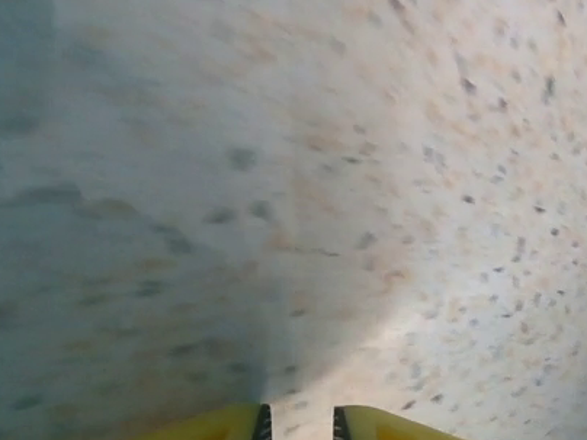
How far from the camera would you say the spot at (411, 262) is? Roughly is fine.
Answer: Looks like 4 inches.
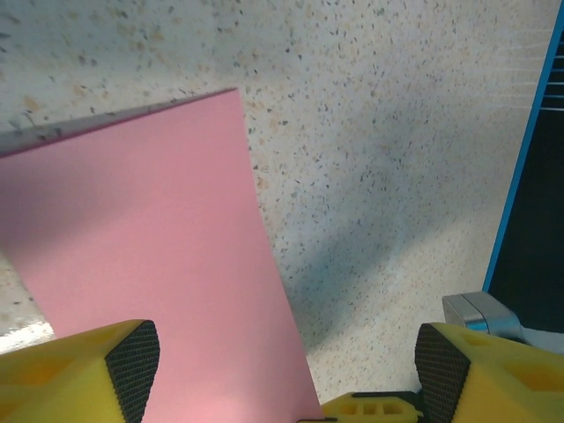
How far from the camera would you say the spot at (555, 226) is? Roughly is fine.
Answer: Looks like 21 inches.
